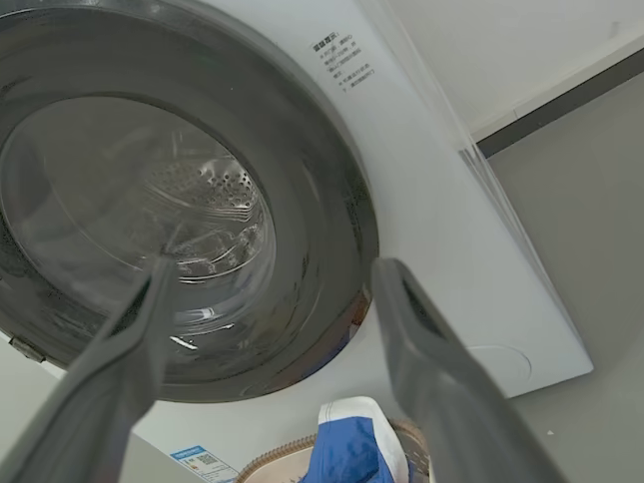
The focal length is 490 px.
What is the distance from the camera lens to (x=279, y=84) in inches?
14.02

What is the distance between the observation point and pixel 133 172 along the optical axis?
0.497 meters

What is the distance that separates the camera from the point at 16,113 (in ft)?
1.337

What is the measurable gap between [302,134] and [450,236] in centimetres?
19.0

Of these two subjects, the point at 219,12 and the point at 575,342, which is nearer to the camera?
the point at 219,12

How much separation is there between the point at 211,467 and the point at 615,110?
3.087ft

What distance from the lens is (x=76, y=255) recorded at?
0.560 m

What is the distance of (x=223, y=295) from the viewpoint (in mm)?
578

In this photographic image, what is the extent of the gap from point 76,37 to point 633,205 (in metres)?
0.770

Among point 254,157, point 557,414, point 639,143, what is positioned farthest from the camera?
point 639,143

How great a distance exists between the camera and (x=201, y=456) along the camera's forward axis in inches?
29.81

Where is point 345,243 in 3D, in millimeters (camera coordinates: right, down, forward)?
(20, 2, 443)

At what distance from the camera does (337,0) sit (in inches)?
14.36

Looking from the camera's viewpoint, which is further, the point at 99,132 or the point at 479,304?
the point at 479,304

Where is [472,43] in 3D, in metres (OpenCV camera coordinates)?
(0.276, -0.369, 0.949)

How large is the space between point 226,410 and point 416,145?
0.451 metres

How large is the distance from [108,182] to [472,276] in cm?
39.1

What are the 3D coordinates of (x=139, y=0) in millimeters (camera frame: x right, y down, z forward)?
(-125, -166, 325)

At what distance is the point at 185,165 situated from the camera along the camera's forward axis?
491 millimetres

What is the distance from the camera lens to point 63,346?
0.569 metres

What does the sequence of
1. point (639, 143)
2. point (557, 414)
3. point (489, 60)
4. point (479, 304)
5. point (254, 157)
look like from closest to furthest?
point (254, 157), point (479, 304), point (557, 414), point (639, 143), point (489, 60)

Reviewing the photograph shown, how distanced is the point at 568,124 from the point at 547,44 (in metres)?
0.157

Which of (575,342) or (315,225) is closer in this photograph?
(315,225)
